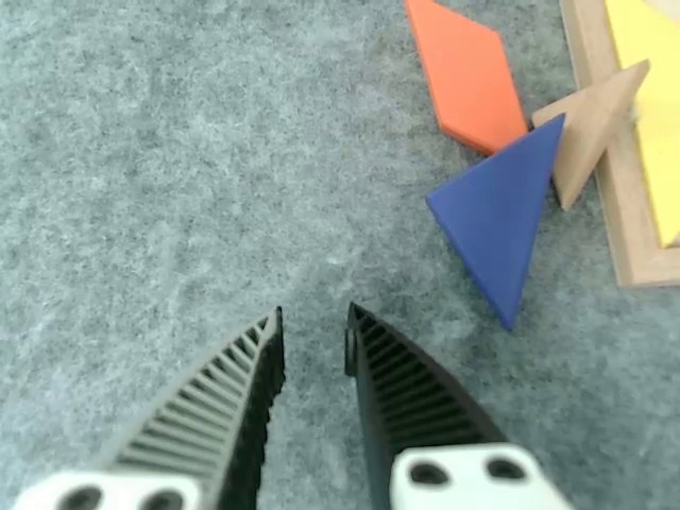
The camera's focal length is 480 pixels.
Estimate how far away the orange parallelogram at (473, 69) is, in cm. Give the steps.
Actual span ≈ 2.6 cm
Edges: (428, 82), (507, 60)
Span in the image = √((507 − 428)² + (82 − 60)²) = 82 px
Depth = focal length × actual span / span in the image = 480 × 2.6 / 82 = 15.2 cm
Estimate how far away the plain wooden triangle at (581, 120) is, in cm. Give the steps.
Actual span ≈ 2.1 cm
Edges: (552, 103), (611, 138)
Span in the image = √((611 − 552)² + (138 − 103)²) = 69 px
Depth = focal length × actual span / span in the image = 480 × 2.1 / 69 = 14.6 cm
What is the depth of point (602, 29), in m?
0.161
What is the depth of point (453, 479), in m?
0.071
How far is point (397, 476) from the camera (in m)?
0.072
